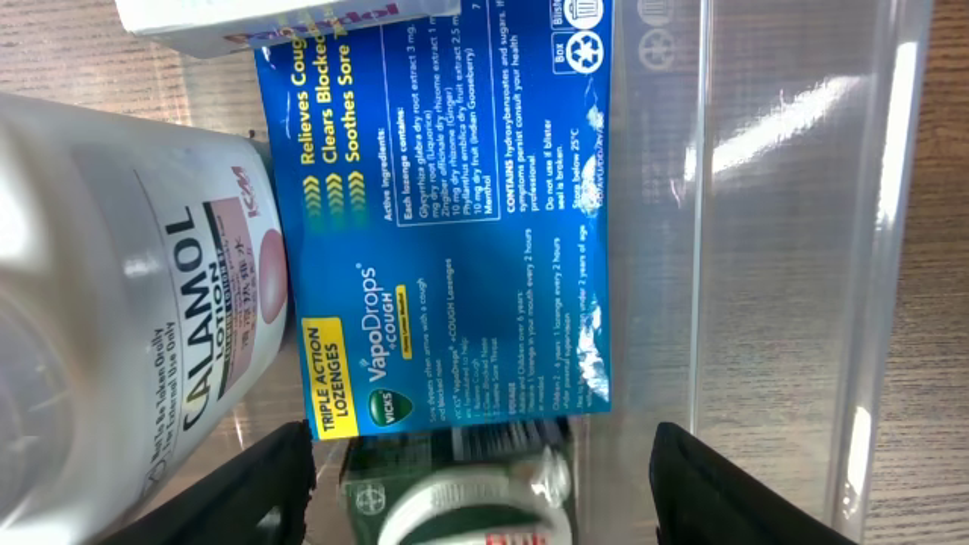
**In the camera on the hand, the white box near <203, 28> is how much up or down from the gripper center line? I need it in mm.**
73 millimetres up

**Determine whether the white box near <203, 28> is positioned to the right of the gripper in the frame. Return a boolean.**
false

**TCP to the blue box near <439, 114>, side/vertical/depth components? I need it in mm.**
10 millimetres to the left; 56 millimetres up; 43 millimetres forward

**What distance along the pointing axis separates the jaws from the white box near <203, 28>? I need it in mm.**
15 millimetres

